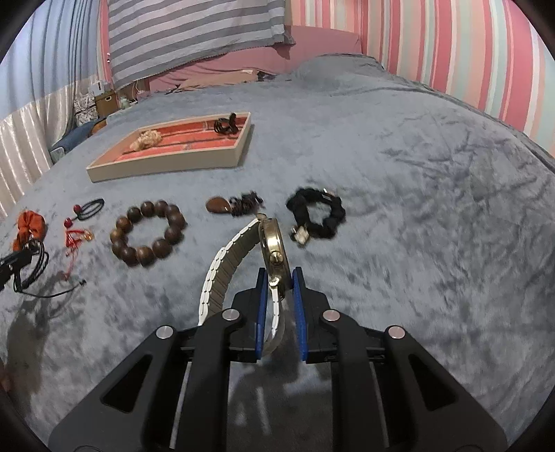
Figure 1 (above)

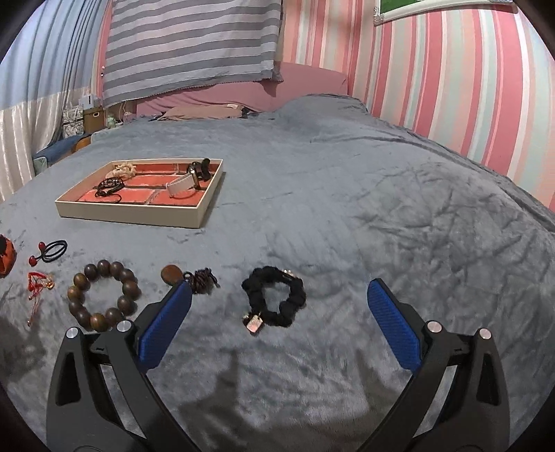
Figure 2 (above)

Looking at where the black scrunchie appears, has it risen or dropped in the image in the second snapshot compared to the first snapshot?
Dropped
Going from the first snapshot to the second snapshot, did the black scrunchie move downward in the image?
Yes
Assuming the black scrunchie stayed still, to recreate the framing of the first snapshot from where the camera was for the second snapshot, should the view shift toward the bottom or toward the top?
Toward the bottom
